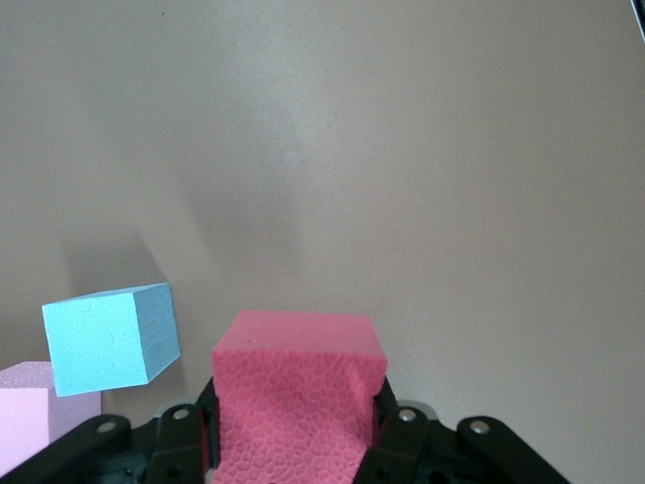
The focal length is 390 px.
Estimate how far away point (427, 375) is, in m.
0.31
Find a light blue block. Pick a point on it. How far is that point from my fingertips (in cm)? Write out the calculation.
Where the fingertips would meet: at (301, 394), depth ≈ 16.4 cm
Light blue block: at (112, 338), depth ≈ 24.7 cm
Ahead = object depth - fingertip depth = 24.7 - 16.4 = 8.3 cm
Right of the fingertips ≈ -12.5 cm
Down from the fingertips ≈ -0.4 cm
Distance = √(ahead² + right² + down²) = √(8.3² + (-12.5)² + (-0.4)²) = 15.0 cm
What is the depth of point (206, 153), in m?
0.30
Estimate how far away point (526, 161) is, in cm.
30.7
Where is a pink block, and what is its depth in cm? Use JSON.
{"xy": [25, 404], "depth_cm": 24.8}
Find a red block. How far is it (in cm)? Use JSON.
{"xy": [297, 398], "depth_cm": 12.6}
